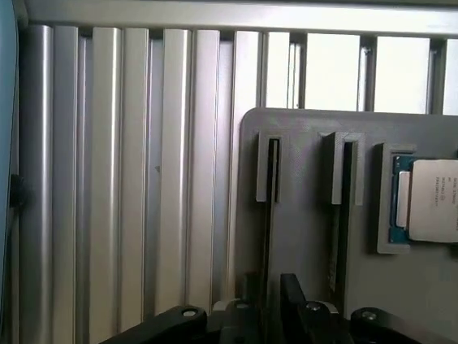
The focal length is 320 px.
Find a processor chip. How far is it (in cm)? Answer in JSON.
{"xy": [442, 198], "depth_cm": 16.3}
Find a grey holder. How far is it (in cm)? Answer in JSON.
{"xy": [308, 158], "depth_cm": 17.9}
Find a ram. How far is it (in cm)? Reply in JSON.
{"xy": [268, 232], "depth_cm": 17.2}
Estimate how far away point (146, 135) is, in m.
0.19
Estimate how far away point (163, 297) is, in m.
0.19
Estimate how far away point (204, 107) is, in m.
0.19
